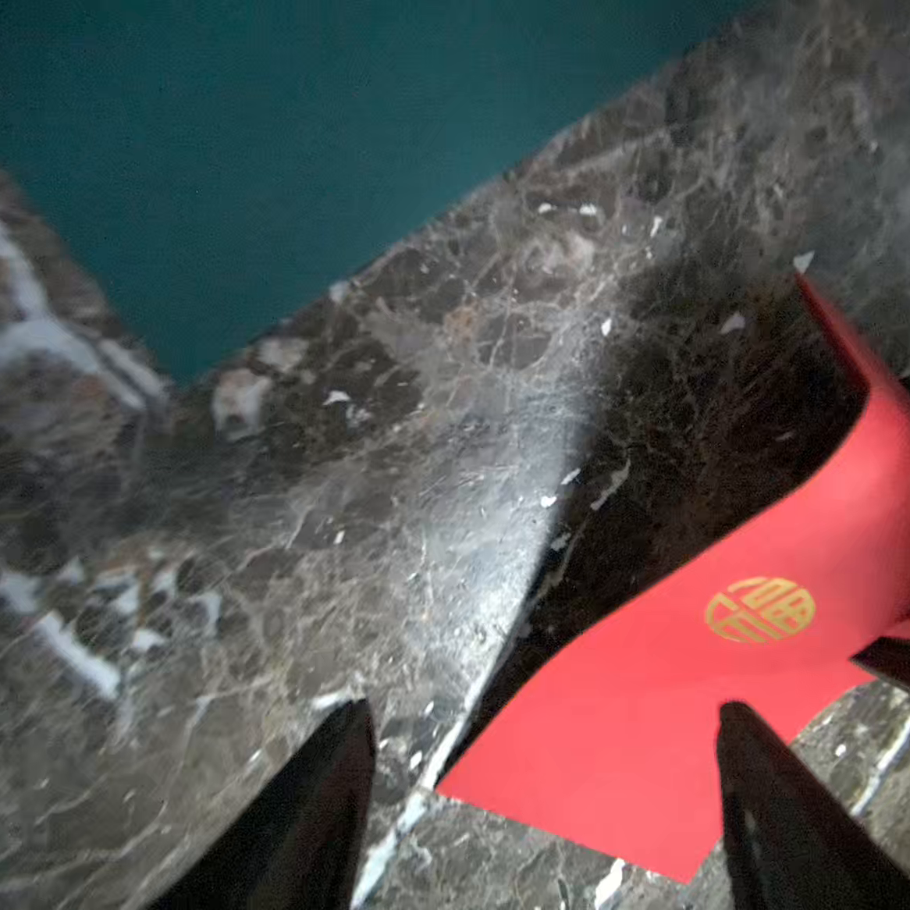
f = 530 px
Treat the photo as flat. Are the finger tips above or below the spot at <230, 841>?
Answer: above
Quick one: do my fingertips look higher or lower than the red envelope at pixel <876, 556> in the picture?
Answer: lower
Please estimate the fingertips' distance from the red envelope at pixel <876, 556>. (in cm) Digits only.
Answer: 8.7
